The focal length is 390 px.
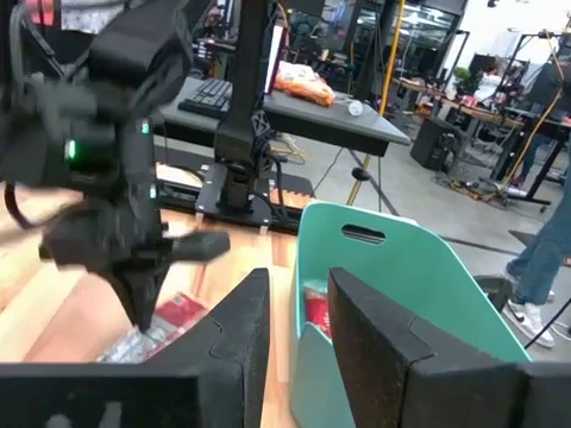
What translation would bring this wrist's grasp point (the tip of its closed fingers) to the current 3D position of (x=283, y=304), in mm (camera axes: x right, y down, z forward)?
(-8, 96, 375)

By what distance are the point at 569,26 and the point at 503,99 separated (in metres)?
1.248

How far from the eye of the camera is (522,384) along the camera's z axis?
0.038m

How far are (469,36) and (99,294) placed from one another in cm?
554.0

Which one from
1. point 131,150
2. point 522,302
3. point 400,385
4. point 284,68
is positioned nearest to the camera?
point 400,385

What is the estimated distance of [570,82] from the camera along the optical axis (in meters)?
3.728

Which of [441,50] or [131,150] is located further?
[441,50]

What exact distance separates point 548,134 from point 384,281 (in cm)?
436.7

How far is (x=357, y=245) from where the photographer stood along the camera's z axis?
1.690 ft

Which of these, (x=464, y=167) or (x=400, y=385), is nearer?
(x=400, y=385)

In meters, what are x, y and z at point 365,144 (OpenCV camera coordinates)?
(0.195, -0.170, 0.949)

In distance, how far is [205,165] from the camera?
824 mm

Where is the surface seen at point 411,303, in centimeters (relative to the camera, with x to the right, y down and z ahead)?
(16.2, 11.7, 50.4)

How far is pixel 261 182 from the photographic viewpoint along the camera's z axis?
2.440 feet

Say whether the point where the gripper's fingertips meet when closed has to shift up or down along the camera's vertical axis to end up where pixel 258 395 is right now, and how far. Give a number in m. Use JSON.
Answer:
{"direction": "down", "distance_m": 0.019}

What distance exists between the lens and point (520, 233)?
352.8 centimetres

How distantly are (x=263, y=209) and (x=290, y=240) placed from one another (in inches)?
2.87

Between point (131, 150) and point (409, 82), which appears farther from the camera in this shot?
point (409, 82)

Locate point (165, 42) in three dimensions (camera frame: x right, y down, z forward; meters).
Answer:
(-0.098, -0.140, 0.308)

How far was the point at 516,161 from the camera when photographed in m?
4.207

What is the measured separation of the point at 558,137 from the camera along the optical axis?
3.985 meters

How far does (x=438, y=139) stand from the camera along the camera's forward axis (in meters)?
4.713

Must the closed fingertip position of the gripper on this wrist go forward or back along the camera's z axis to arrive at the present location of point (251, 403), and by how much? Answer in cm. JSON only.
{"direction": "back", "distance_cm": 4.0}

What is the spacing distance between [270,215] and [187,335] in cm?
58.1

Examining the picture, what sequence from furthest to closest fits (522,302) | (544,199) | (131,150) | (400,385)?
(544,199), (522,302), (131,150), (400,385)

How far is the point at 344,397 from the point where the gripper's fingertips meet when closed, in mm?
220

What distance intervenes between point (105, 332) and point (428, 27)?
17.966 ft
